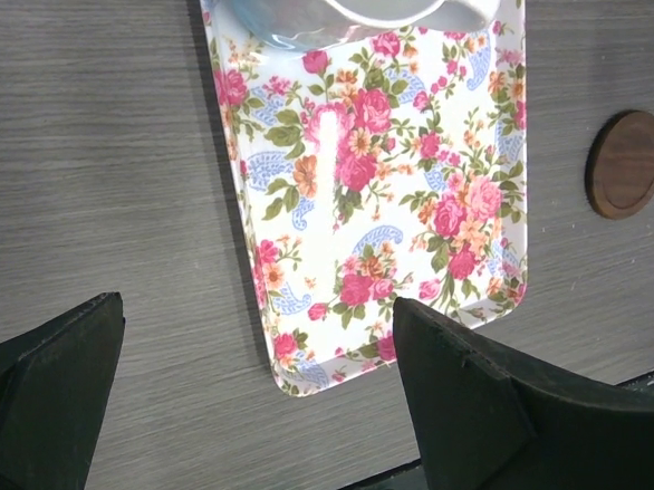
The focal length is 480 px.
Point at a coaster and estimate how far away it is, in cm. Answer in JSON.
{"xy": [627, 153], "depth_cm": 39.4}
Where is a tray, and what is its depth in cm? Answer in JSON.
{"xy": [374, 125], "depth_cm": 30.2}
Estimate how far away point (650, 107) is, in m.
0.399
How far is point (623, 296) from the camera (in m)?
0.445
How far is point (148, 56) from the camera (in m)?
0.248
